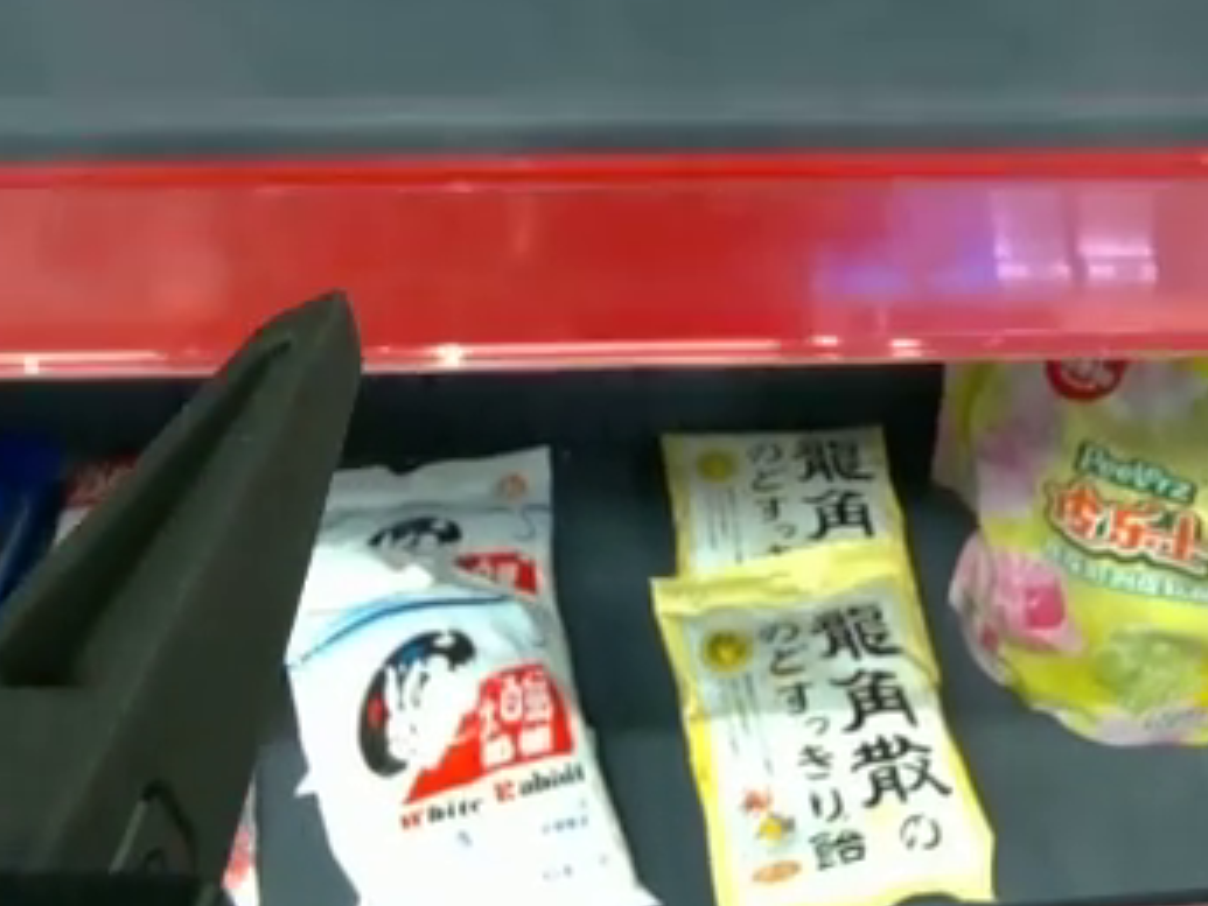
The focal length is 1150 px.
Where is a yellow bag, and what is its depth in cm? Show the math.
Location: (845, 820)
Endpoints: (694, 770), (944, 719)
Span in pixels = √((944 − 694)² + (770 − 719)²) = 255 px
Actual span ≈ 10.5 cm
Depth = focal length × actual span / span in pixels = 1150 × 10.5 / 255 = 47.4 cm
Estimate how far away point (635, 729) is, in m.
0.490
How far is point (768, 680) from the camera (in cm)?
48.2
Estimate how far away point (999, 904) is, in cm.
44.3
